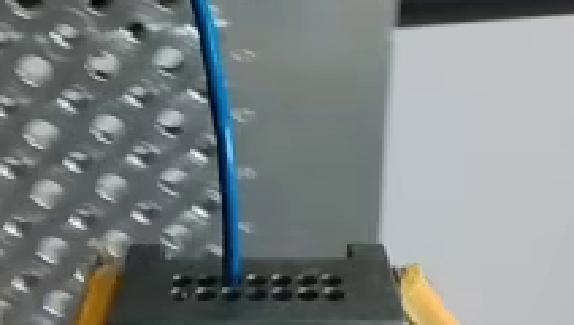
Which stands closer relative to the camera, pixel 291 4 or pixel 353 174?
pixel 291 4

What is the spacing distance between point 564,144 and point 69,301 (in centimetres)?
20.8

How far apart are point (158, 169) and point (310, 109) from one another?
0.172ft

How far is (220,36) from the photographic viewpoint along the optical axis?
248mm

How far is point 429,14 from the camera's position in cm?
29.2

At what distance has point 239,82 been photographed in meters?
0.255

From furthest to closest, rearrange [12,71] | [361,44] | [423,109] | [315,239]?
[423,109], [315,239], [361,44], [12,71]

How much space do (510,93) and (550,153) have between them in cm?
3.5

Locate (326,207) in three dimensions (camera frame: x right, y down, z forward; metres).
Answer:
(0.013, 0.015, 0.279)

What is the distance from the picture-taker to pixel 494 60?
31.9cm

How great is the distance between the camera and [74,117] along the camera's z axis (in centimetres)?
24.5

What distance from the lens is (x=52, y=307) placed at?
0.876 feet

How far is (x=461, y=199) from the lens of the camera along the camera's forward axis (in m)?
0.340

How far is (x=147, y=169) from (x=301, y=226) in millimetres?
58

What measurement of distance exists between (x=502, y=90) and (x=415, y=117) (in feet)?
0.120

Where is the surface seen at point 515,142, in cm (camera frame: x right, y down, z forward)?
(9.2, -0.8, 33.6)

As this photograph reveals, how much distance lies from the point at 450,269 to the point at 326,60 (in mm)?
134

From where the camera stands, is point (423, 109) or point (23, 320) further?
point (423, 109)

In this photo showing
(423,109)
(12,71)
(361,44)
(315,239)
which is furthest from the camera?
(423,109)

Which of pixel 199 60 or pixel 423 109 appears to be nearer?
pixel 199 60

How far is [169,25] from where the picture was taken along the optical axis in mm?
243

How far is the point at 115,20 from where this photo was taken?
238 mm

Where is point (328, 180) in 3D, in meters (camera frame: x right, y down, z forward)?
(0.014, 0.006, 0.275)
